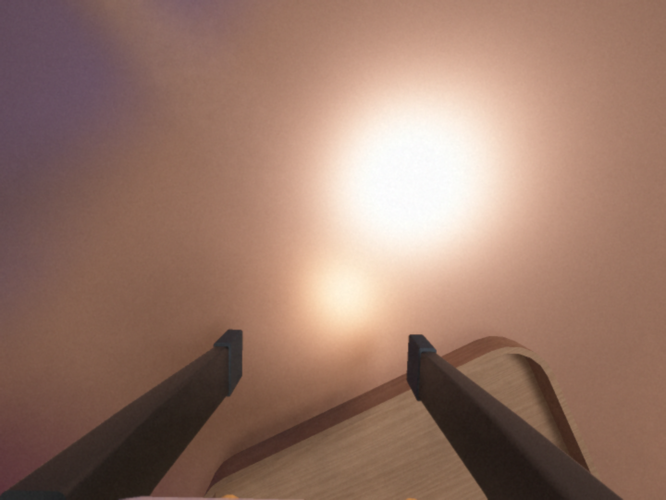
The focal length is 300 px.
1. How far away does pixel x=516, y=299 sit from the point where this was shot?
0.228 meters.
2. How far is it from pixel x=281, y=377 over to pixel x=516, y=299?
0.189 meters.
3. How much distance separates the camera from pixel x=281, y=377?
0.228 meters.
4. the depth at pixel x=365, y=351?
0.228 meters.
